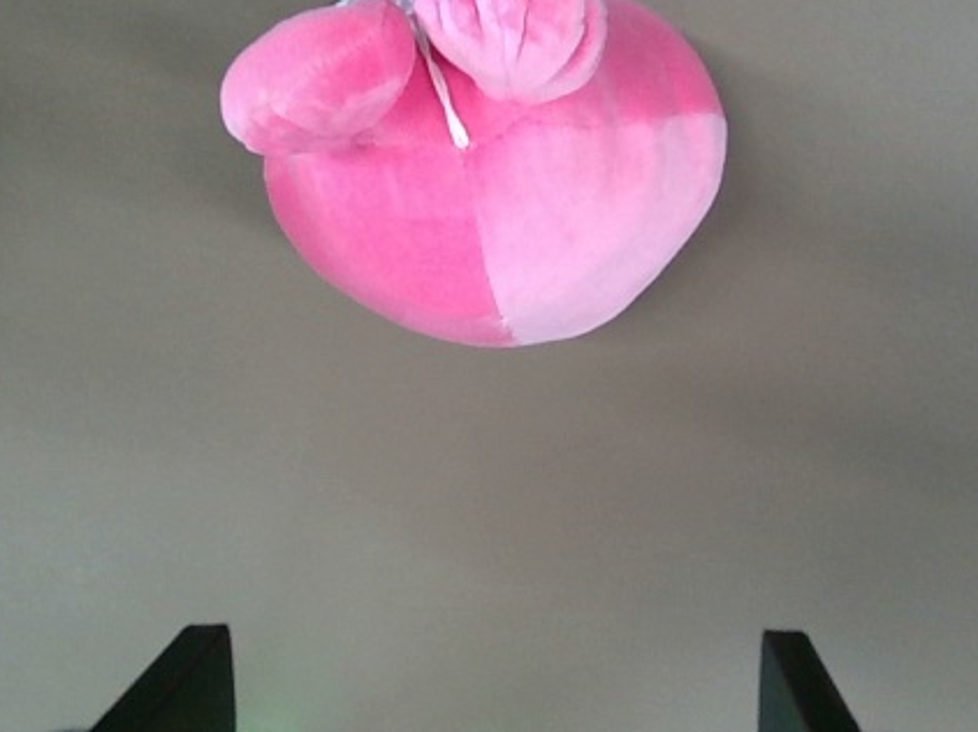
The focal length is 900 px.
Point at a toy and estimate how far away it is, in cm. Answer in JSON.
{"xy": [485, 137], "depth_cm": 28.2}
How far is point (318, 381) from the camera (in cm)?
50.0
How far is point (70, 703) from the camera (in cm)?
62.0
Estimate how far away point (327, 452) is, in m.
0.52
